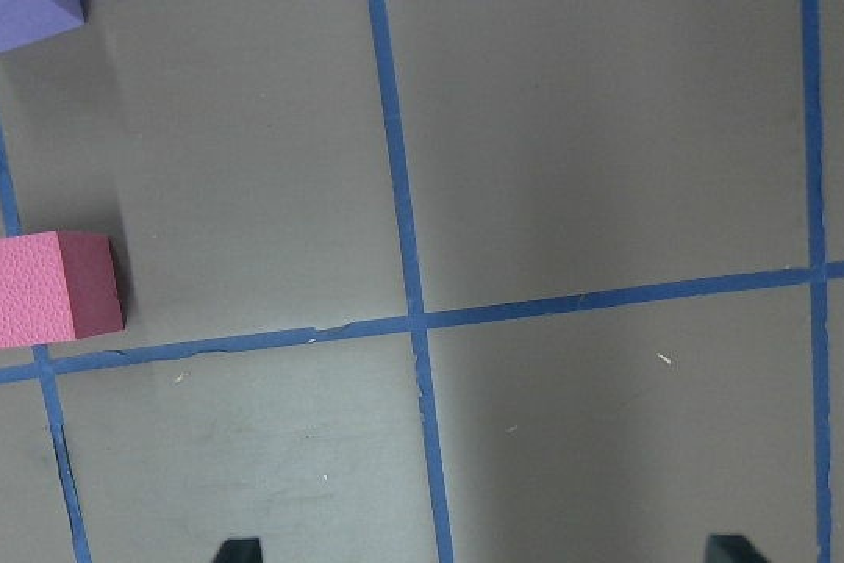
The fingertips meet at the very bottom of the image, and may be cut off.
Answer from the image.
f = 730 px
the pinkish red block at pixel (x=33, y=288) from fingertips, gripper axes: Left by 23.0 centimeters, up by 3.5 centimeters, forward by 24.0 centimeters
